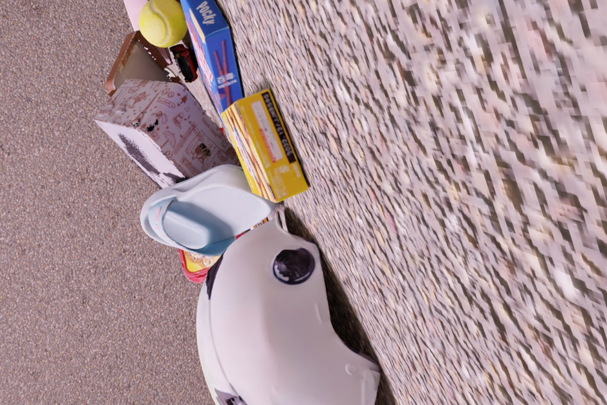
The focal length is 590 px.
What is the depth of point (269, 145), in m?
0.512
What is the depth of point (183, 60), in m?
0.897
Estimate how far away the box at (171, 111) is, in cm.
81.6
